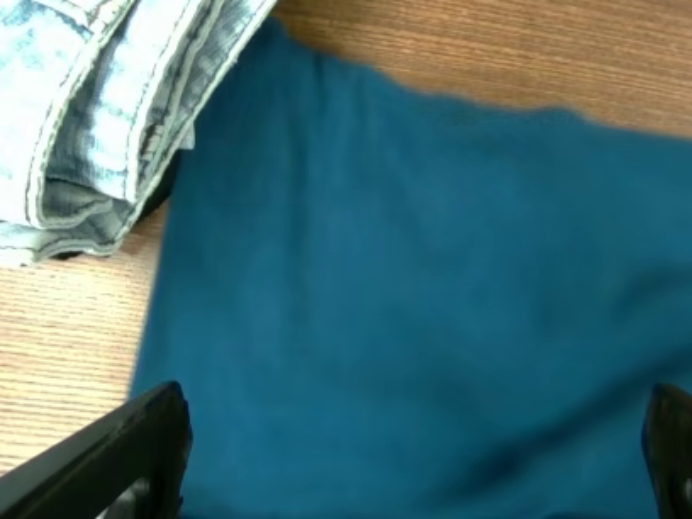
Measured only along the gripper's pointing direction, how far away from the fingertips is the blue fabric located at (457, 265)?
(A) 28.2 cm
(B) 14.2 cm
(B)
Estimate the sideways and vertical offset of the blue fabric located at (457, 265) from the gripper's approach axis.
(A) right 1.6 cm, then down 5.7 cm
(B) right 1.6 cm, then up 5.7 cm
(A)
